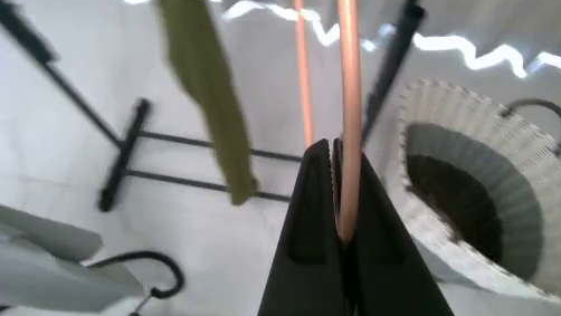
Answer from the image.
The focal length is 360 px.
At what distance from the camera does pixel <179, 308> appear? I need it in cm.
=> 103.2 cm
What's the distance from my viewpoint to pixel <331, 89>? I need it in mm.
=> 1331 mm
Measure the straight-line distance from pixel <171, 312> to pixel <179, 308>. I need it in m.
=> 0.022 m
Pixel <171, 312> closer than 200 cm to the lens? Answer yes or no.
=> yes
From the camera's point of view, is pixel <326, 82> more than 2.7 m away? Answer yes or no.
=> no
